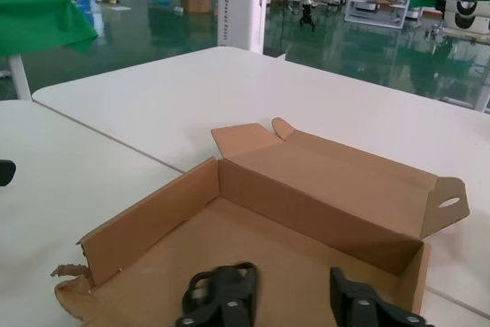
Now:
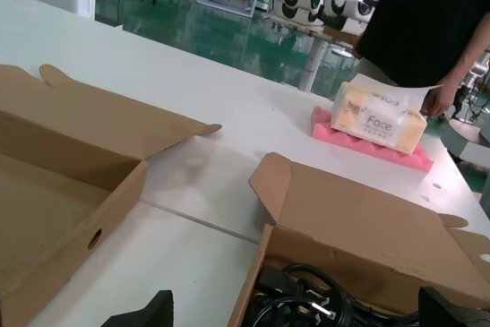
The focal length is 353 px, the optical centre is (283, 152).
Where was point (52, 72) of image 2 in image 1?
[281, 124]
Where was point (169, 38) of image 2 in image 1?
[318, 58]
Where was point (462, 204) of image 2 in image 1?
out of view
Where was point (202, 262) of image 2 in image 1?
out of view
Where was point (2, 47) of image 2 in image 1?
[232, 100]
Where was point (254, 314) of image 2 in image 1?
out of view
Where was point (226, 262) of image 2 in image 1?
out of view
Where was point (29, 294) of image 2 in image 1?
out of view
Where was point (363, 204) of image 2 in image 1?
out of view
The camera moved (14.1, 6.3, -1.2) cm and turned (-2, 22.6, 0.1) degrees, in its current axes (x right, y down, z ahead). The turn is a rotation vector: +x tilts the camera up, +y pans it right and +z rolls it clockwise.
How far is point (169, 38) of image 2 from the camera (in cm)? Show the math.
In image 1: (318, 58)
Lens distortion: small
With the camera's turn undone = (318, 58) rotated by (2, -22.6, -0.1) degrees = (175, 40)
Disparity in x = 175 - 169 = 6 px, too small to triangulate
Estimated depth: about 412.6 cm
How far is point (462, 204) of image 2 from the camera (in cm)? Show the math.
In image 1: out of view, so can't triangulate
Estimated depth: about 57.3 cm
